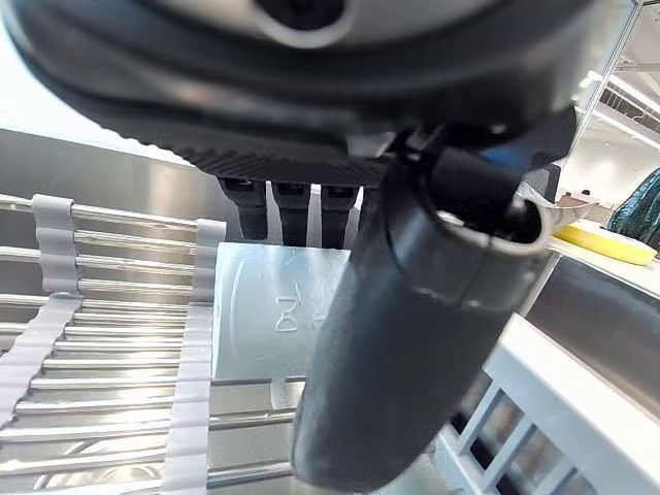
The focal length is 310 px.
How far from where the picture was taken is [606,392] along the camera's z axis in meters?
0.12

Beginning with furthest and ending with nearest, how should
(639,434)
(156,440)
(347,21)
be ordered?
1. (156,440)
2. (639,434)
3. (347,21)

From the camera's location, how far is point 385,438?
2.50 inches

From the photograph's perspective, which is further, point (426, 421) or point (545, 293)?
point (545, 293)

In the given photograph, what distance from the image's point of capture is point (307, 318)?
0.10 m

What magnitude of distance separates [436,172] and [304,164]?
3.6 centimetres

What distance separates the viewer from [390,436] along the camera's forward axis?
0.207 ft

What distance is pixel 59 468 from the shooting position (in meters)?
0.11

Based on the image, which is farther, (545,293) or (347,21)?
(545,293)

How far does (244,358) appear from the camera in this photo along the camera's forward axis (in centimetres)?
9.9

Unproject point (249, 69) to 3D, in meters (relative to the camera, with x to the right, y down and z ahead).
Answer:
(-0.013, -0.025, 0.042)

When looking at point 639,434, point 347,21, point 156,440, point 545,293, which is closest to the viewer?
point 347,21

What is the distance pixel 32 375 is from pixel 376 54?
0.637 ft

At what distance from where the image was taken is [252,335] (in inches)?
3.92

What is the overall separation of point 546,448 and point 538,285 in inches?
15.22

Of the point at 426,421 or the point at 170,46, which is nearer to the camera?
the point at 170,46

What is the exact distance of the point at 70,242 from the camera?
7.28 inches

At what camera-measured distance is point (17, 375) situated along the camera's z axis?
13.8 centimetres

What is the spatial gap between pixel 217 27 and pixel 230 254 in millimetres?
80

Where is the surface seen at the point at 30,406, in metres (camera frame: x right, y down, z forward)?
(-0.132, 0.062, 0.129)

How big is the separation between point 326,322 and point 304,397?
19 mm

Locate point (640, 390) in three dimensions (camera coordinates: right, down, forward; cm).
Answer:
(31.9, 14.1, 33.0)

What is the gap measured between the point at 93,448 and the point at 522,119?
0.577ft
